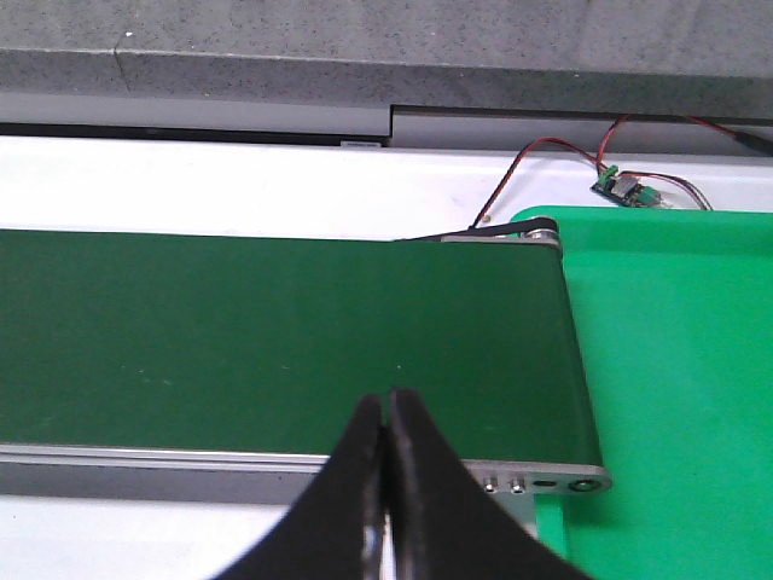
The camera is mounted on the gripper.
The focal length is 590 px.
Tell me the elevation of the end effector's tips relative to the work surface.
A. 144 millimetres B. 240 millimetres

B. 240 millimetres

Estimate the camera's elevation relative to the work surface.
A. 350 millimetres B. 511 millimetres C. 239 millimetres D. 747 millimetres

A. 350 millimetres

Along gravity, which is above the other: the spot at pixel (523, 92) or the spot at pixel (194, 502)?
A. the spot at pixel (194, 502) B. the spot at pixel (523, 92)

B. the spot at pixel (523, 92)

